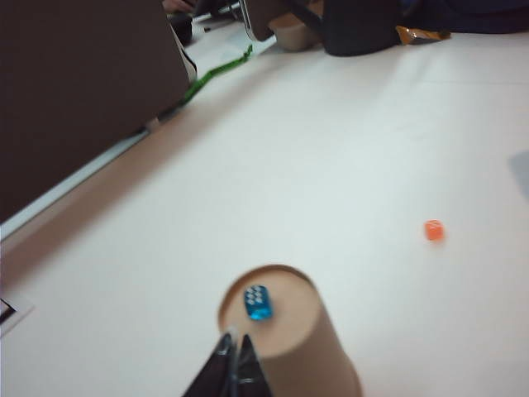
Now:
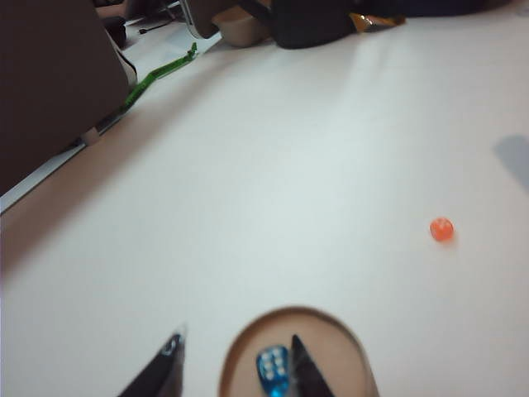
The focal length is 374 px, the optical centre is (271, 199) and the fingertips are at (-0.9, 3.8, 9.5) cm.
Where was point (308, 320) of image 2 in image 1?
[287, 275]
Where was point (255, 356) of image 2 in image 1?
[244, 290]
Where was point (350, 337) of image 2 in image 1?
[312, 287]
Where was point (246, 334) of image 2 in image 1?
[244, 279]
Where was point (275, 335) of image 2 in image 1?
[263, 281]
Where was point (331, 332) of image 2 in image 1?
[301, 283]
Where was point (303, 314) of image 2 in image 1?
[285, 271]
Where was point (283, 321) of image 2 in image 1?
[270, 274]
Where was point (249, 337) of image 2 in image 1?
[245, 280]
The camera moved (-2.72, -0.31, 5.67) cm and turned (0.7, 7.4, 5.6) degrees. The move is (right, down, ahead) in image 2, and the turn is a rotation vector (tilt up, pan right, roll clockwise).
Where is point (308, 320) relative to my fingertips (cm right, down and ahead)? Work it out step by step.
Match in image 1: (287, 275)
Lens distortion: small
Corrected for the turn = (287, 275) rotated by (-0.7, -7.4, -5.6) degrees = (246, 280)
Parallax in x = 246 - 308 = -62 px
Pixels from centre = 246 - 271 = -25 px
Depth = (focal length × move right - pixels from centre × move ahead) / parallax = (374 × (-2.72) - (-25) × 5.67) / (-62) = (-1017.28 - (-141.75)) / (-62) = -875.53 / (-62) = 14.1 cm
Right of the camera = (x - centre x) × depth / focal length = (308 - 271) × 14.1 / 374 = 1.4 cm
Down from the camera = (y - centre y) × depth / focal length = (320 - 199) × 14.1 / 374 = 4.6 cm
From the fingertips = (right, down, depth) - fingertips = (1.4, 4.6, 14.1) - (-0.9, 3.8, 9.5) = (2.3, 0.8, 4.6) cm
Between the fingers? no
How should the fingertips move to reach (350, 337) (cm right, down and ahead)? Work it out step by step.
Match in image 1: (312, 287)
Lens distortion: small
Corrected for the turn = (312, 287) rotated by (-0.7, -7.4, -5.6) degrees = (272, 289)
Parallax in x = 272 - 350 = -78 px
Pixels from centre = 272 - 271 = 1 px
Depth = (focal length × move right - pixels from centre × move ahead) / parallax = (374 × (-2.72) - 1 × 5.67) / (-78) = (-1017.28 - 5.67) / (-78) = -1022.95 / (-78) = 13.1 cm
Right of the camera = (x - centre x) × depth / focal length = (350 - 271) × 13.1 / 374 = 2.8 cm
Down from the camera = (y - centre y) × depth / focal length = (337 - 199) × 13.1 / 374 = 4.8 cm
From the fingertips = (right, down, depth) - fingertips = (2.8, 4.8, 13.1) - (-0.9, 3.8, 9.5) = (3.7, 1.0, 3.6) cm
Between the fingers? no
